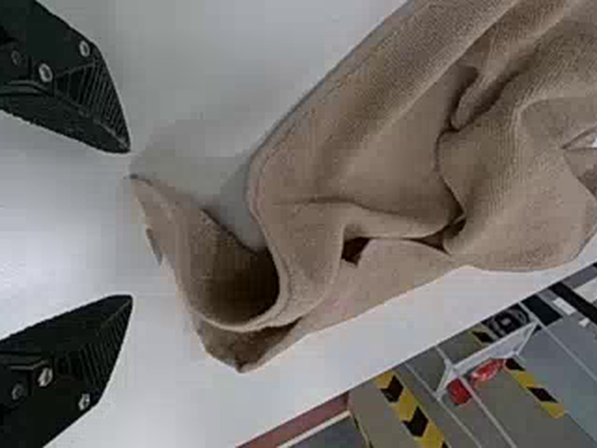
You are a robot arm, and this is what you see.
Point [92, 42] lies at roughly 16.9cm from the camera.
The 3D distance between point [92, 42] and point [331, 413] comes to 292.6cm.
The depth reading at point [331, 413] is 274.4cm.
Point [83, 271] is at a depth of 23.8cm.
